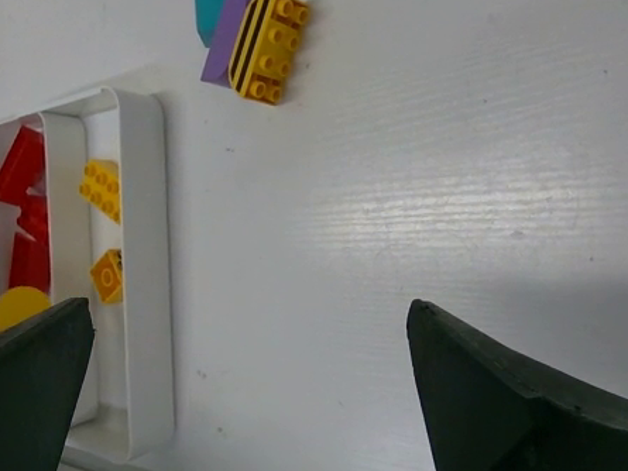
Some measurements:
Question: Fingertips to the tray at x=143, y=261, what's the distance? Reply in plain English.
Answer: My estimate: 25.6 cm.

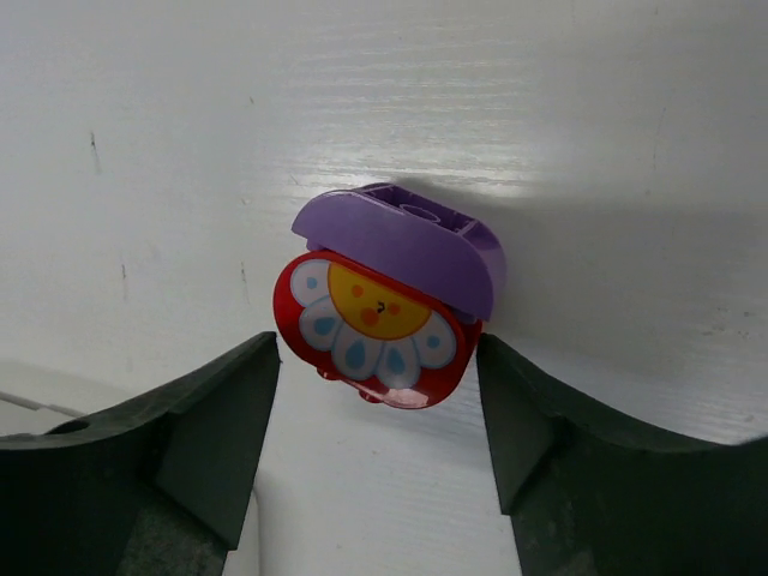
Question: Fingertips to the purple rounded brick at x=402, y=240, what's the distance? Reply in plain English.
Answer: My estimate: 4.2 cm.

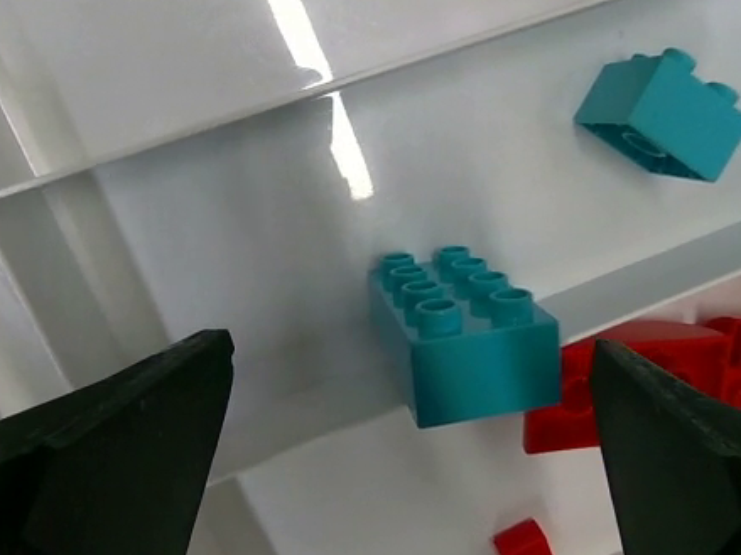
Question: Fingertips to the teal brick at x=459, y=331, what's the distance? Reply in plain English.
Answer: My estimate: 1.8 cm.

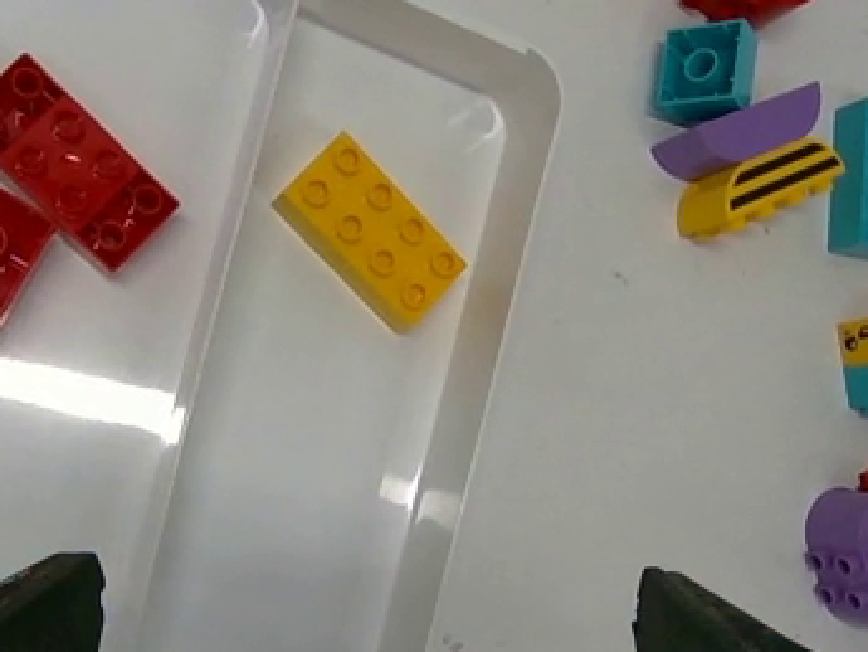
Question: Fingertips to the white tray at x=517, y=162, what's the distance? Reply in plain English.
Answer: My estimate: 25.5 cm.

